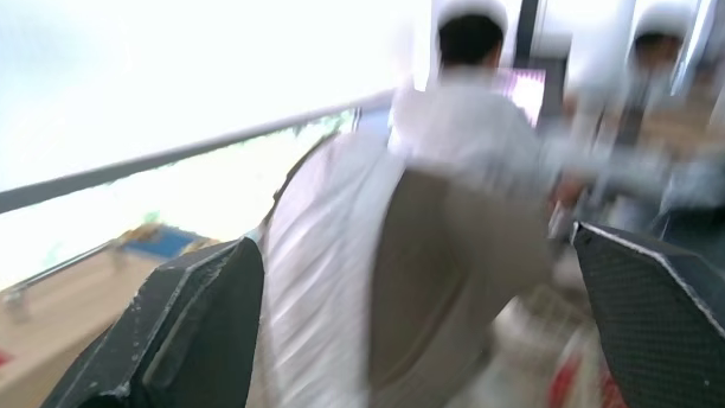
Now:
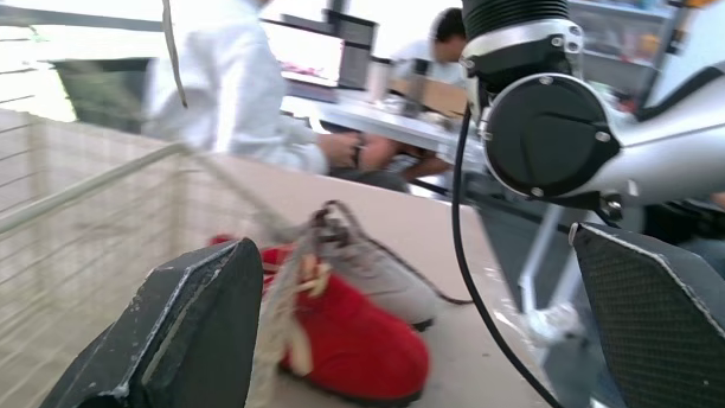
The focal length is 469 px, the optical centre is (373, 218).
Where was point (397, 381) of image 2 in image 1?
out of view
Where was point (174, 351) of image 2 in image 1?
on the gripper
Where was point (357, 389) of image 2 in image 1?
out of view
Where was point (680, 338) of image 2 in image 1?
on the gripper
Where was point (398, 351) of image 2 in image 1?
out of view
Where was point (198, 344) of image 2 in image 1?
on the gripper
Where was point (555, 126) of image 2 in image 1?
out of view
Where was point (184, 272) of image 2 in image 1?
on the gripper
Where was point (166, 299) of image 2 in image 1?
on the gripper
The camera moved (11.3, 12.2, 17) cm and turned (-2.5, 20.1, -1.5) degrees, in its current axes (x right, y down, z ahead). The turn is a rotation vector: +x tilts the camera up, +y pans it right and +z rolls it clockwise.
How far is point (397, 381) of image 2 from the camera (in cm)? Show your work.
Match in image 1: out of view, so can't triangulate
Depth by eye ≈ 29.2 cm
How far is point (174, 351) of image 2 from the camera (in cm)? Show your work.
Match in image 1: it moves with the camera, so can't triangulate
Depth by eye ≈ 6.1 cm
